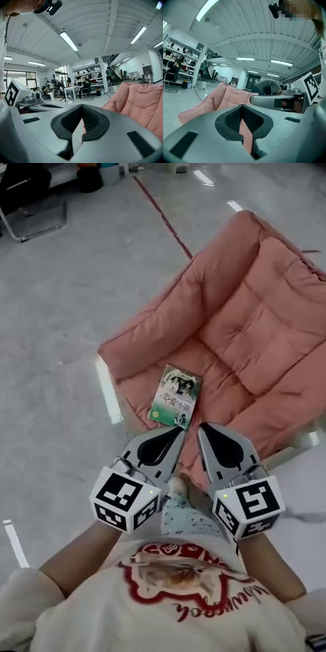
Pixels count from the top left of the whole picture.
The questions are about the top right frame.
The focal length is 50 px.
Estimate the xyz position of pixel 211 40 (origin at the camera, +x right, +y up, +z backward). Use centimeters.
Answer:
(-189.2, 248.9, -193.5)

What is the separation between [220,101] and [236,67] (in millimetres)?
4438

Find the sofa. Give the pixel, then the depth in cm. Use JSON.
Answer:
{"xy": [223, 99], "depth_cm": 61.7}

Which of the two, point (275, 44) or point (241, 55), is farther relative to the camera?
point (241, 55)

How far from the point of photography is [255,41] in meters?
1.805

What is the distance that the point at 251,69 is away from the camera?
17.473 feet

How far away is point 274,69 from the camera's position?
4079 mm

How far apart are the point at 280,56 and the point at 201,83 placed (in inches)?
177.59

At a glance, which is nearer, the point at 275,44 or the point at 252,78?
the point at 275,44

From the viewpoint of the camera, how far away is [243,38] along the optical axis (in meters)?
1.609

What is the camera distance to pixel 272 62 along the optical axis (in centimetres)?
307.6

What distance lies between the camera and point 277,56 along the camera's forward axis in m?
2.333

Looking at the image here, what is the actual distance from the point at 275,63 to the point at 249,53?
2.005 m

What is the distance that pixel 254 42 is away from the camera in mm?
1864

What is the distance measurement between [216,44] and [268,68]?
15.013ft

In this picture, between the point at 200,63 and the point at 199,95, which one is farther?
the point at 200,63

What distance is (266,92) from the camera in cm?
99.1

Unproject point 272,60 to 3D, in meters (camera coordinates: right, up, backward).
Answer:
(1.494, 1.096, -2.309)
